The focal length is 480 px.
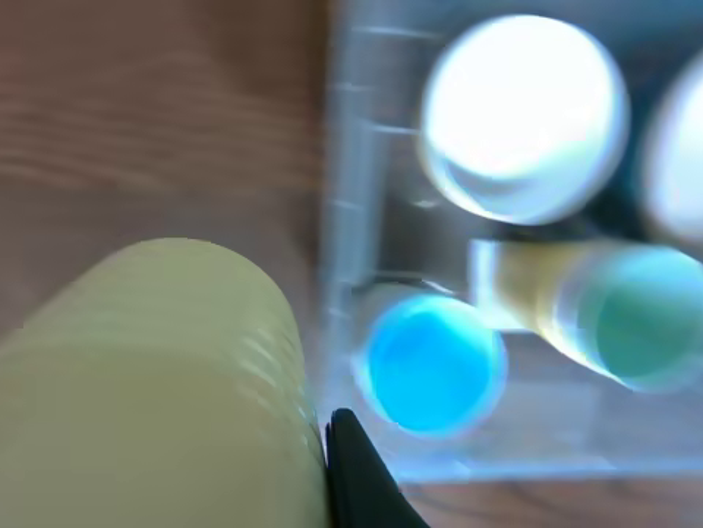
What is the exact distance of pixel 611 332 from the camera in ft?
1.054

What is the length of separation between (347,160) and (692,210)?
254 mm

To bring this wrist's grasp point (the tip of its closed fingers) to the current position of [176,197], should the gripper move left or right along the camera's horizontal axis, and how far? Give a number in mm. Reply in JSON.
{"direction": "left", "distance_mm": 114}

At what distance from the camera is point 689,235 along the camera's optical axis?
36.9 centimetres

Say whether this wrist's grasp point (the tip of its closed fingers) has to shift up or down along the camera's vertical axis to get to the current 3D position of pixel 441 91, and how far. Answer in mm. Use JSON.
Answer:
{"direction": "up", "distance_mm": 140}

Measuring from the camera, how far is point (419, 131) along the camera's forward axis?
1.162 feet

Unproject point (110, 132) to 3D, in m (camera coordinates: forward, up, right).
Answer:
(0.312, 0.090, -0.166)

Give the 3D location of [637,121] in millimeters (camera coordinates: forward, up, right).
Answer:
(324, 92, 184)

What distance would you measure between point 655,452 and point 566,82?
1.095ft

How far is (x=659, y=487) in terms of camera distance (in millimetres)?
444

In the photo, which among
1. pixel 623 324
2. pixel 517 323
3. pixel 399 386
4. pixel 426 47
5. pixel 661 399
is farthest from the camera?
pixel 661 399

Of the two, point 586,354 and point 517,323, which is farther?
point 517,323

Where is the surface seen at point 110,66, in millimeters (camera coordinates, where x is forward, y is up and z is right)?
(307, 134, -163)

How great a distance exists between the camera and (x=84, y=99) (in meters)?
0.306

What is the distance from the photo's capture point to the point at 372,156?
1.149 ft

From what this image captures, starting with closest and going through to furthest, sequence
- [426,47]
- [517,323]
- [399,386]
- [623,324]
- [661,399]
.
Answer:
[399,386] → [623,324] → [426,47] → [517,323] → [661,399]

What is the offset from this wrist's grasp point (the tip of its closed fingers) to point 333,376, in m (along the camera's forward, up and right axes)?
(0.274, -0.053, -0.005)

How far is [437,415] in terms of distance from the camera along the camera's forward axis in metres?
0.263

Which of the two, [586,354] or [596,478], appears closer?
[586,354]

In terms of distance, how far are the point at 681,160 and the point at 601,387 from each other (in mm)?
188

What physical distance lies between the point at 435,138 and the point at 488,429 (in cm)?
24.1

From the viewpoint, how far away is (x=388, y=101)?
1.138 feet

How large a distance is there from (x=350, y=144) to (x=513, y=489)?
31.7 centimetres

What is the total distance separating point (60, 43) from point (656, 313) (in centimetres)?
41.7

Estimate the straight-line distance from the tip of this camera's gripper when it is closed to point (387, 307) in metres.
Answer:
0.188

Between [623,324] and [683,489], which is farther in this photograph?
[683,489]

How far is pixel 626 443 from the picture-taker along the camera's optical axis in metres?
0.430
